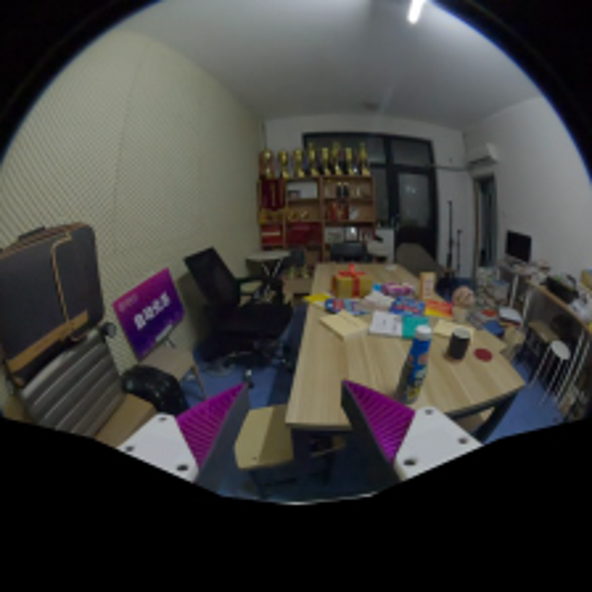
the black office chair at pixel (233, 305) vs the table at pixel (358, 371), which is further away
black office chair
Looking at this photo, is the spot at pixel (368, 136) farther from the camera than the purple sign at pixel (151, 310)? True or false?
true
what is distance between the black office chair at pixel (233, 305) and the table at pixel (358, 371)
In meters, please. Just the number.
1.46
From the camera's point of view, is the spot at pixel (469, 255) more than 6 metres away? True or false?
false
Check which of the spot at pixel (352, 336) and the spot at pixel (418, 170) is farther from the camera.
spot at pixel (418, 170)
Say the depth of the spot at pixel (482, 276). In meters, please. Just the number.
2.14
